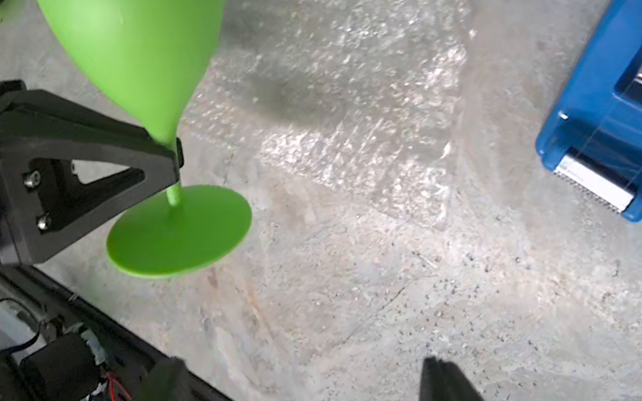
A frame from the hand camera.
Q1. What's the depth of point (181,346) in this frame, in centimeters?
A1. 45.6 cm, roughly.

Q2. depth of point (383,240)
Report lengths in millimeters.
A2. The depth is 298 mm.

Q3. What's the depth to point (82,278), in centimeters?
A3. 53.0 cm from the camera.

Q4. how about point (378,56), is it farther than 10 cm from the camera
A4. Yes

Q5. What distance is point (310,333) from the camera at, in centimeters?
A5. It's roughly 35.6 cm from the lens.

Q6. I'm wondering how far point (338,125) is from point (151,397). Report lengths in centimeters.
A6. Looks like 21.8 cm.

